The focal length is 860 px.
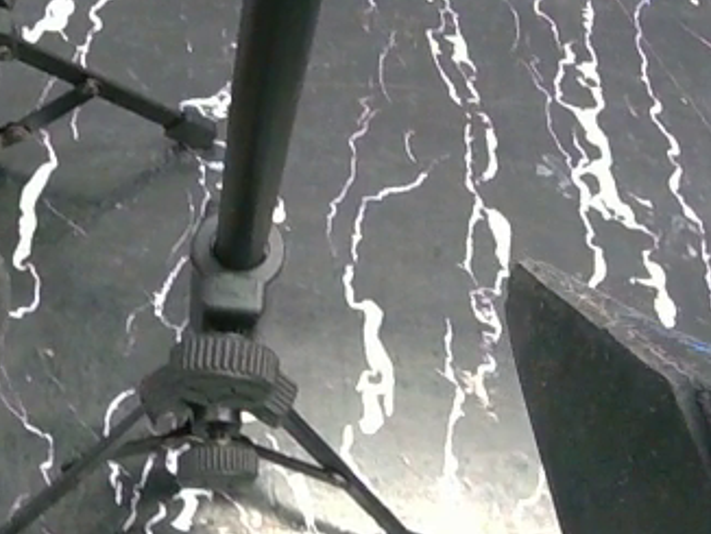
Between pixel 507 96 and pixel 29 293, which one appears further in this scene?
pixel 507 96

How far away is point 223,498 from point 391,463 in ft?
0.21

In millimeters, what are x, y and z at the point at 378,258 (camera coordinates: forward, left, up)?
(360, -9, 4)

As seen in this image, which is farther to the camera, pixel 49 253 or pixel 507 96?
pixel 507 96

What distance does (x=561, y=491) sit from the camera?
0.433 ft

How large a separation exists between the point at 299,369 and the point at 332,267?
1.80 inches

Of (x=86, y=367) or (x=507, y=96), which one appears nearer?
(x=86, y=367)

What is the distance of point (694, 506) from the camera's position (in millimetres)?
93

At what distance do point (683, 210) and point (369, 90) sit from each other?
0.499ft

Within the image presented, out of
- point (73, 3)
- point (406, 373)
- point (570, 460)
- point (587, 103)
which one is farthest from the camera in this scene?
point (587, 103)

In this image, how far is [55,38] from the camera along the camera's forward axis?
0.37m

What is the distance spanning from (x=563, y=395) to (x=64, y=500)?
0.731ft

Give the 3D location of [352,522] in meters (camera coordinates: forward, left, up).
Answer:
(0.316, 0.002, -0.090)

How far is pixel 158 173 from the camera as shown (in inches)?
14.00

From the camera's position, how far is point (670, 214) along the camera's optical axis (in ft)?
1.31

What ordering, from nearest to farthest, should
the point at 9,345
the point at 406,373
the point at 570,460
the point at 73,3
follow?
the point at 570,460, the point at 9,345, the point at 406,373, the point at 73,3

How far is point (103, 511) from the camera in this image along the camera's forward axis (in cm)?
29.9

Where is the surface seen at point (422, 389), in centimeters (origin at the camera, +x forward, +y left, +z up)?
(34.1, -2.5, -4.6)

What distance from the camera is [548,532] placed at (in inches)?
12.97

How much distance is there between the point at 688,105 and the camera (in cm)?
42.8

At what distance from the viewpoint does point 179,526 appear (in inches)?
11.93

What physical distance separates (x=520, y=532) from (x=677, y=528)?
0.24m

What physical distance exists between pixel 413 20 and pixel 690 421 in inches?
13.85
